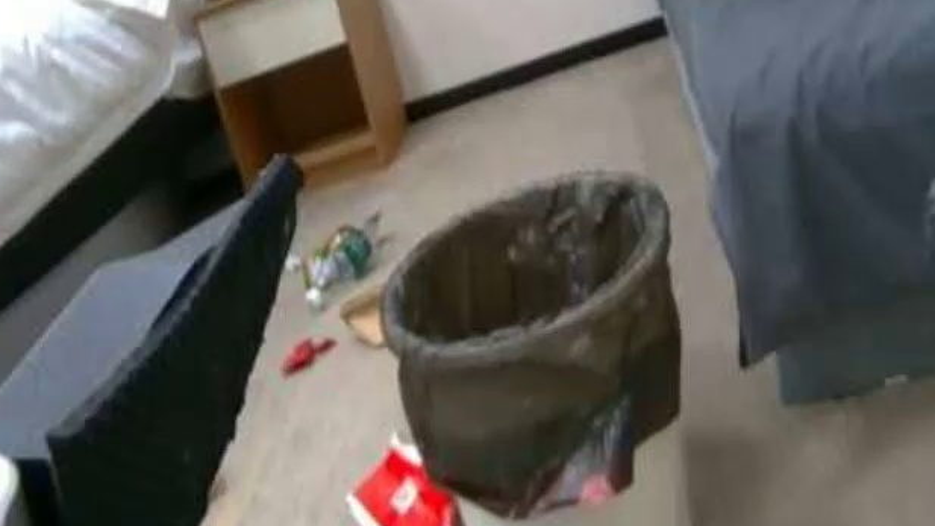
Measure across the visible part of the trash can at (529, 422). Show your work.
Real size ≈ 21.1 cm
Edges: (412, 434), (677, 407)
Size in the image = √((677 - 412)² + (434 - 407)²) = 266 px
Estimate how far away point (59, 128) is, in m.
1.365
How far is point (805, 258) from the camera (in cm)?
67.3
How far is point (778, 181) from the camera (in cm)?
66.4
